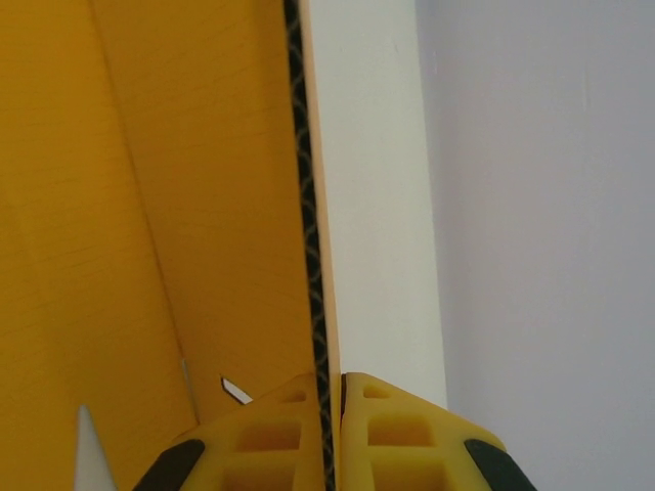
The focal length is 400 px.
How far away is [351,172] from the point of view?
26.0cm

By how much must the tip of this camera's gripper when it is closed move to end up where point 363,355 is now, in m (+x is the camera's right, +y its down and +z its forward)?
(0.023, 0.042, 0.186)

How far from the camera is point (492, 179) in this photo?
14.02 inches

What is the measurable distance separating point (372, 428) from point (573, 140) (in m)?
0.33

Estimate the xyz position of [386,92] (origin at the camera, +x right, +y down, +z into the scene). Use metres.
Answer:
(0.042, -0.112, 0.293)

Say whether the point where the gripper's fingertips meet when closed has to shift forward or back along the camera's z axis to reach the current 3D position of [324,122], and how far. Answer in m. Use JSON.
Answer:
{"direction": "forward", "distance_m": 0.141}

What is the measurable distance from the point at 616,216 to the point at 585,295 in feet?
0.24

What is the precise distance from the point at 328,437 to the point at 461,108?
34.7cm

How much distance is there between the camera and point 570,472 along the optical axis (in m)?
0.39

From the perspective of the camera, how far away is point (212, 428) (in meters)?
0.07

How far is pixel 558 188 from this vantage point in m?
0.33

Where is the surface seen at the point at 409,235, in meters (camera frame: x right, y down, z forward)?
(0.067, -0.008, 0.335)

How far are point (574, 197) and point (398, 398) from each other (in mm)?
316

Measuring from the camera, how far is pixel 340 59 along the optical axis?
0.24m

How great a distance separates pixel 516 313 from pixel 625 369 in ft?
0.31

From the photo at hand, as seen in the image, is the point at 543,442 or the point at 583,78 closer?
the point at 583,78

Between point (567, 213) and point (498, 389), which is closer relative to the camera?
point (567, 213)

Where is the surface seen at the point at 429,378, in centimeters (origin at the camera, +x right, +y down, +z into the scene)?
(9.5, 12.8, 37.9)

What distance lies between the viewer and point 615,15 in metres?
0.28

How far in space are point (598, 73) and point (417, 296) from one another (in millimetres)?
218

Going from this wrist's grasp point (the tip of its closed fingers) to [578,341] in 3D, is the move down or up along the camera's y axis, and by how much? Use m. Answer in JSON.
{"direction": "down", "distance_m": 0.050}

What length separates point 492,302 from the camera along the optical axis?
0.39m

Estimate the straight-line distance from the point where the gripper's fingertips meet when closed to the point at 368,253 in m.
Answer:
0.19

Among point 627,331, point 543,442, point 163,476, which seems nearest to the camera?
point 163,476

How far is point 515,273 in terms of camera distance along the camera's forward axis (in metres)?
0.37

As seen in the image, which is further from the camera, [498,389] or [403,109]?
[498,389]

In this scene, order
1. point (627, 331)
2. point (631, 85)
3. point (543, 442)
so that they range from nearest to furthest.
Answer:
point (631, 85)
point (627, 331)
point (543, 442)
